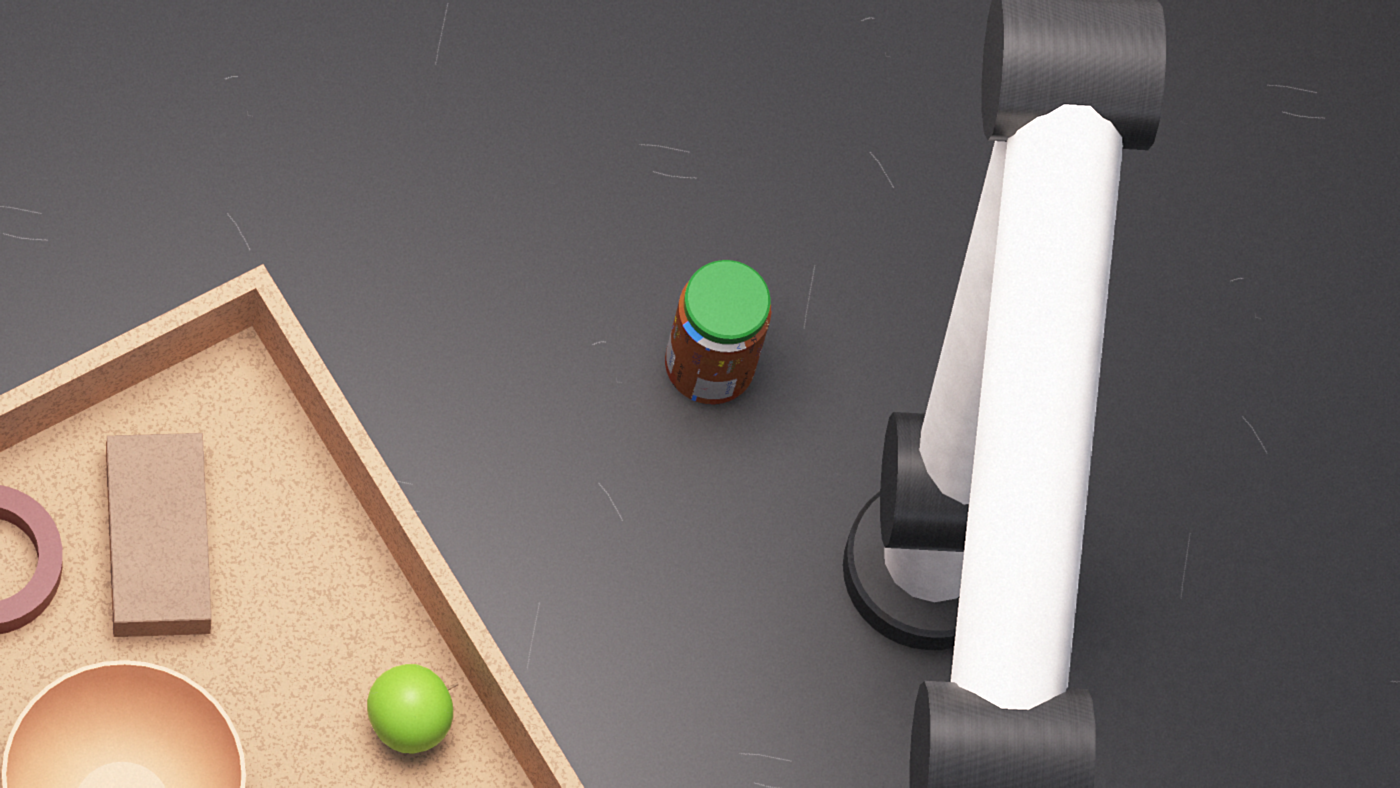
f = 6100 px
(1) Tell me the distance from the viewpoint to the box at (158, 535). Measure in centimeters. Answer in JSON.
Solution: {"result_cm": 451}
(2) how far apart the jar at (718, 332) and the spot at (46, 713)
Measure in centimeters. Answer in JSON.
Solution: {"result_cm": 57}
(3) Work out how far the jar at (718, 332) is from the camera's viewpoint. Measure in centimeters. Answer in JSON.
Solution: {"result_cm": 452}
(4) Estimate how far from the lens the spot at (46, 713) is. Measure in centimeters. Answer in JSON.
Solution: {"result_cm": 443}
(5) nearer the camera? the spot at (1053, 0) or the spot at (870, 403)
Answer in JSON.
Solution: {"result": "spot at (1053, 0)"}
